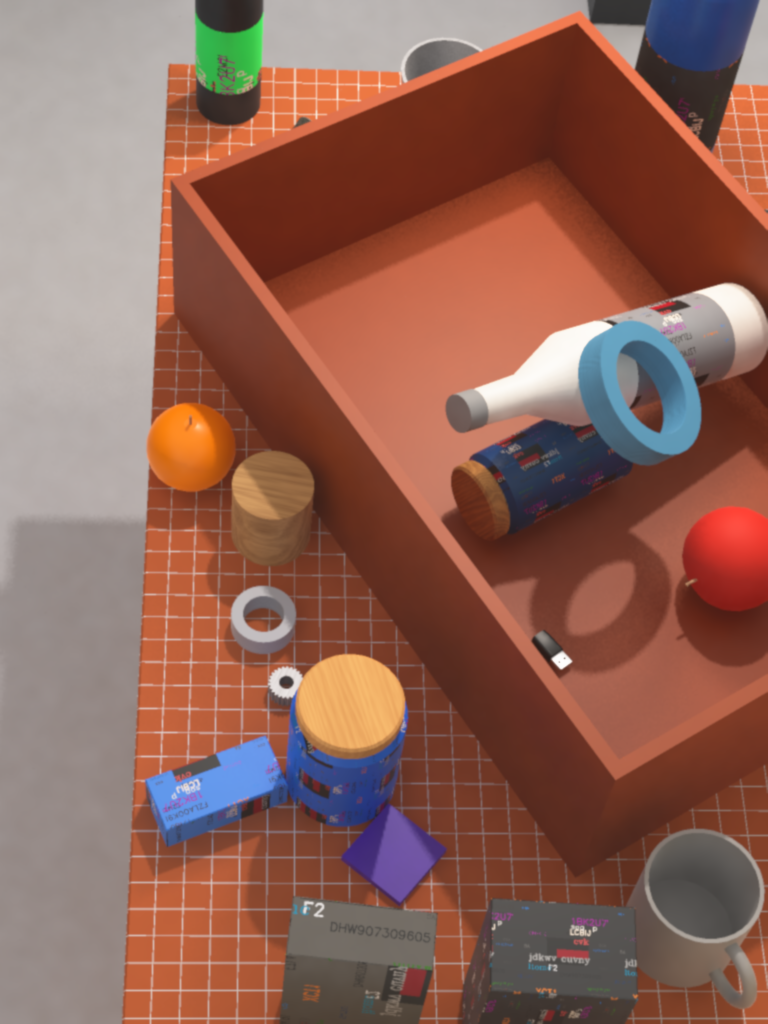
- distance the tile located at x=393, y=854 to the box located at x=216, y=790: 14 cm
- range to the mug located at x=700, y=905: 143 cm
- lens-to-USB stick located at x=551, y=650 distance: 153 cm
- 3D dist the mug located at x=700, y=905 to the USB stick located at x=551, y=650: 23 cm
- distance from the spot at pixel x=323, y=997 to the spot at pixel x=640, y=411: 62 cm
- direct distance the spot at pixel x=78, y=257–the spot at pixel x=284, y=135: 97 cm
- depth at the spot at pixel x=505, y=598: 156 cm
